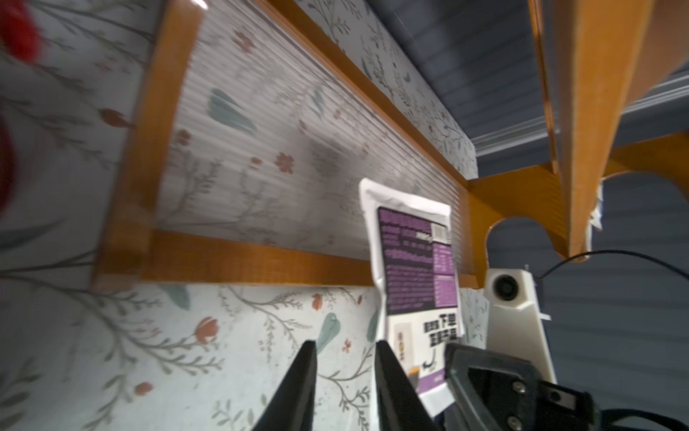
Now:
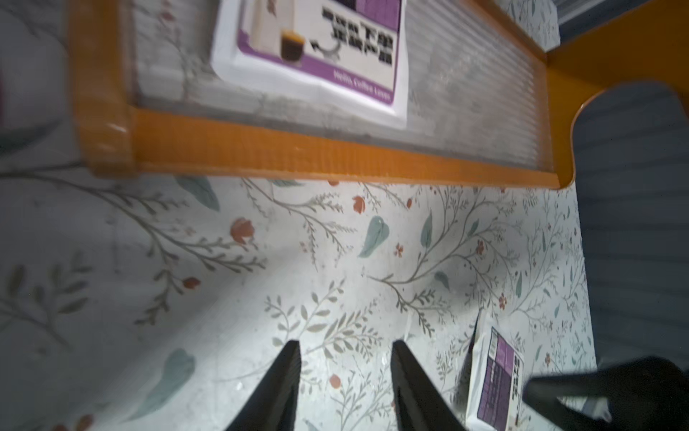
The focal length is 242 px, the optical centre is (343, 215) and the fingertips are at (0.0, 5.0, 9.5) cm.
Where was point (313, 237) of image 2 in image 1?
[272, 335]
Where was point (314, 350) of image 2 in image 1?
out of view
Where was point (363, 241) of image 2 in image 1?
[316, 337]
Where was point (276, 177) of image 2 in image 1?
[252, 284]
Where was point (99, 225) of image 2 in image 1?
[64, 327]
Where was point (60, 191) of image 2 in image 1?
[34, 292]
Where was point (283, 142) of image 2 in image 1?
[264, 255]
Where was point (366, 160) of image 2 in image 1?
[330, 269]
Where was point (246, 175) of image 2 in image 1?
[227, 284]
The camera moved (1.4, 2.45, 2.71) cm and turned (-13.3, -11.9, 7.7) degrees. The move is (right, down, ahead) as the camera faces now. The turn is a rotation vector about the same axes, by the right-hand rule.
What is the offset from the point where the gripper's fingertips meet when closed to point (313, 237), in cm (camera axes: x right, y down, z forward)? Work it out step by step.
In image 1: (272, 335)
Lens distortion: small, but non-square pixels can throw off triangulation
Depth by eye ~ 14.6 cm
Right of the camera = (x - centre x) * depth / focal length = (313 - 343) * 14.6 / 242 = -1.8 cm
Down from the camera = (y - centre y) * depth / focal length = (237 - 215) * 14.6 / 242 = 1.3 cm
From the fingertips = (right, down, depth) - fingertips = (-1.8, 1.3, 14.6) - (0.0, 5.0, 9.5) = (-1.8, -3.7, 5.1) cm
Between the fingers? no
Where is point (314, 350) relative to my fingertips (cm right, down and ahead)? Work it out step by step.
In image 1: out of view, so can't triangulate
Depth by eye ~ 14.1 cm
Right of the camera ~ -1.7 cm
Down from the camera ~ 7.4 cm
From the fingertips = (right, down, depth) - fingertips = (-1.7, 7.4, 14.1) - (0.0, 5.0, 9.5) = (-1.7, 2.4, 4.6) cm
Between the fingers? no
